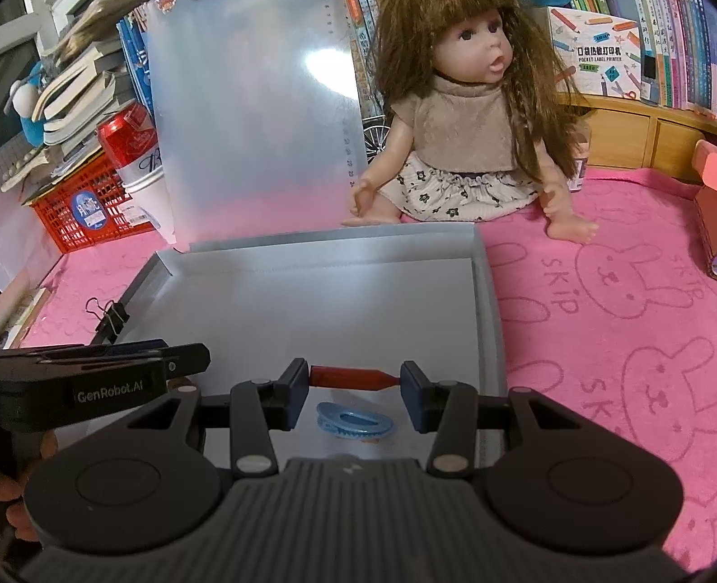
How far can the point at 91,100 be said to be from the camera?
0.28 m

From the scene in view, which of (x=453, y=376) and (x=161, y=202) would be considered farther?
(x=161, y=202)

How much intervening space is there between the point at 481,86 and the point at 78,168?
0.52 metres

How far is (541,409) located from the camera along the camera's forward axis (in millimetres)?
75

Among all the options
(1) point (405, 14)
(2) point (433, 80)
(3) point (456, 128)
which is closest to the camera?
(1) point (405, 14)

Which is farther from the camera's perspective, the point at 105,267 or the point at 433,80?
the point at 105,267

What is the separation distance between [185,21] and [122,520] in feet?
1.38

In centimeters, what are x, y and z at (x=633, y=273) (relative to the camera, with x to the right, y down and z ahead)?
(21.6, -1.3, 19.9)

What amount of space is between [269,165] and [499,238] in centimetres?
22.6

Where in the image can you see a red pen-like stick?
(353, 377)

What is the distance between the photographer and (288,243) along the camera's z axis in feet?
0.86

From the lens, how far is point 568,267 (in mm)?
219

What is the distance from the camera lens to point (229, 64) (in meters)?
0.27

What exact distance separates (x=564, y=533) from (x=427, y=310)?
18.2cm

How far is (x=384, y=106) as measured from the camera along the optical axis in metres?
0.28

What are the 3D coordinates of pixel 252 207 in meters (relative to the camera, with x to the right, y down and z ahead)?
(-0.110, -0.087, 0.330)

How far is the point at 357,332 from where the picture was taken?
0.704ft

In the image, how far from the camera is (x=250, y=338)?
0.23 meters

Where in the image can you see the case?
[358,306]
